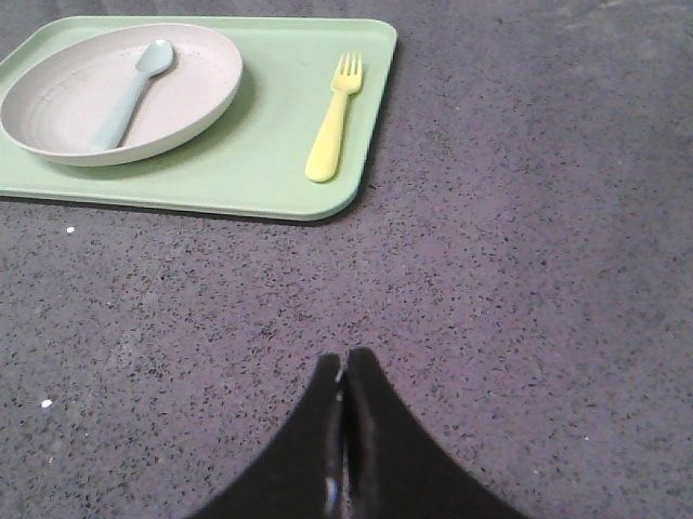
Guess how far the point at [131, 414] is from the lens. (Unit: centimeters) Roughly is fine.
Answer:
Roughly 28 cm from the viewpoint.
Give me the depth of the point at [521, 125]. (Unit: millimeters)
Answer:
The camera is 406 mm from the point at [521, 125].
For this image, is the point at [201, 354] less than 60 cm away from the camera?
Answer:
Yes.
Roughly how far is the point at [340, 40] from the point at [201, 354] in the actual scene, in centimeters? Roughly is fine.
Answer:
The distance is about 34 cm.
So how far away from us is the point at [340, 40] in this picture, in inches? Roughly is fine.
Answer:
Approximately 20 in.
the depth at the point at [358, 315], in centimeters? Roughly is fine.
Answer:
Roughly 30 cm.
